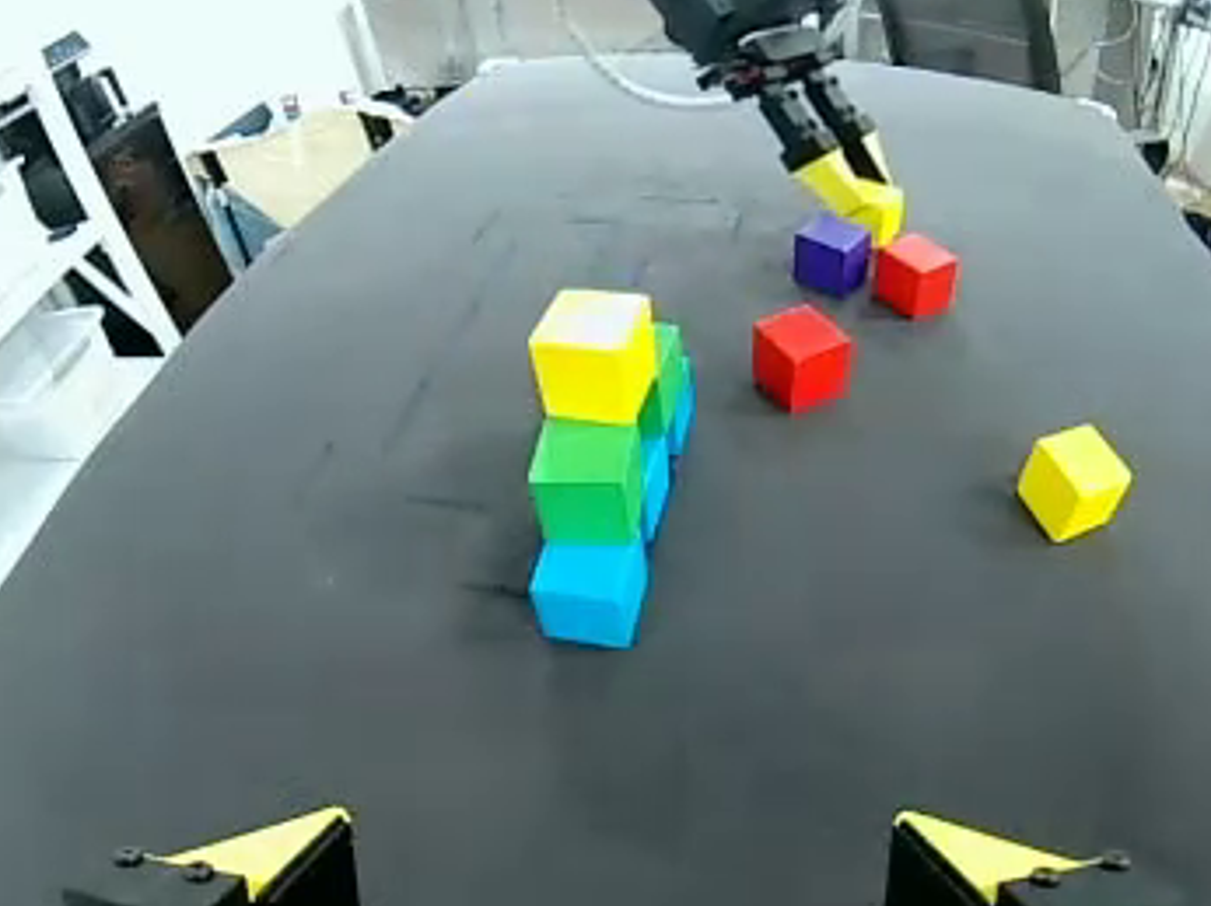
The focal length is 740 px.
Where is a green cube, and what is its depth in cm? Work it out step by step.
Location: (589, 466)
Edge pixels: (586, 425), (586, 543)
Size in the image = 543 - 425 = 118 px
Real size ≈ 3.7 cm
Depth = focal length · real size / size in the image = 740 · 3.7 / 118 = 23.2 cm
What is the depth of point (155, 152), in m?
1.464
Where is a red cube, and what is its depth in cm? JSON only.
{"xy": [799, 344], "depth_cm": 29.1}
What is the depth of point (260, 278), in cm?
45.4
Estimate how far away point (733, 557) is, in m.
0.268
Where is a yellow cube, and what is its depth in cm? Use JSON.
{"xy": [1069, 484], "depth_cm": 23.5}
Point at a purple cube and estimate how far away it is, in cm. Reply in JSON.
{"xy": [831, 243], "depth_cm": 33.6}
